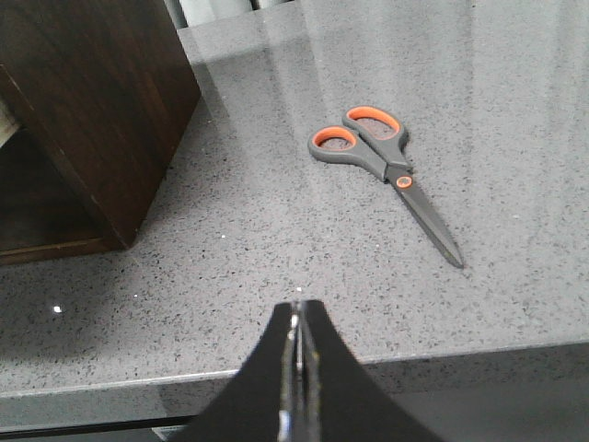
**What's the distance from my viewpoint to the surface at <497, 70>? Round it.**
17 inches.

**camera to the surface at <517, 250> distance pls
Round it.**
11 inches.

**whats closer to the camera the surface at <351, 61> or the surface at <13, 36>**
The surface at <13, 36>.

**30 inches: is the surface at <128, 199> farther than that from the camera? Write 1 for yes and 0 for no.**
0

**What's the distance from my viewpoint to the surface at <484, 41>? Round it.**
19 inches.

